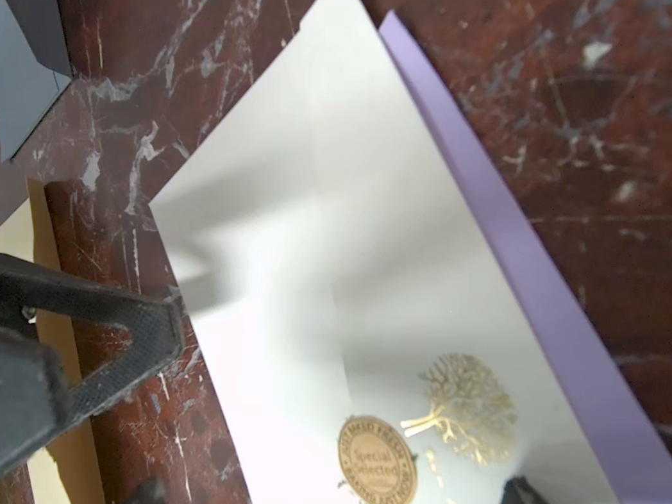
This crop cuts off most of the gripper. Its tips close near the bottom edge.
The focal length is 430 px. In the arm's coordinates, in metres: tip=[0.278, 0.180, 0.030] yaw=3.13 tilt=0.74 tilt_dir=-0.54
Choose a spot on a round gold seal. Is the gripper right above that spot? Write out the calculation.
Round gold seal: pixel (376, 456)
Where the gripper would land: (393, 444)
Error right in the picture: about -0.005 m
Error up in the picture: about -0.006 m
Picture right, in the arm's axes = (cos(yaw), sin(yaw)) = (cos(3.13), sin(3.13)) = (-1.000, 0.012)
Picture up, in the arm's axes = (-sin(yaw), cos(yaw)) = (-0.012, -1.000)
Move = error right * picture right + error up * picture up = -0.005 * (-1.000, 0.012) + (-0.006) * (-0.012, -1.000) = (0.005, 0.006) m
Goal = tip + move = (0.278, 0.180) + (0.005, 0.006) = (0.283, 0.186) m
Distance to move = sqrt(0.005^2 + 0.006^2) = 0.008 m
Lined up (within 0.02 m)? 0.008 < 0.02, so yes
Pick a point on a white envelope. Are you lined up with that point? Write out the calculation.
White envelope: pixel (338, 272)
Where the gripper would land: (393, 444)
Error right in the picture: about -0.019 m
Error up in the picture: about 0.041 m
Picture right, in the arm's axes = (cos(yaw), sin(yaw)) = (cos(3.13), sin(3.13)) = (-1.000, 0.012)
Picture up, in the arm's axes = (-sin(yaw), cos(yaw)) = (-0.012, -1.000)
Move = error right * picture right + error up * picture up = -0.019 * (-1.000, 0.012) + 0.041 * (-0.012, -1.000) = (0.019, -0.041) m
Goal = tip + move = (0.278, 0.180) + (0.019, -0.041) = (0.297, 0.139) m
Distance to move = sqrt(0.019^2 + (-0.041)^2) = 0.045 m
Lined up (within 0.02 m)? 0.045 >= 0.02, so no
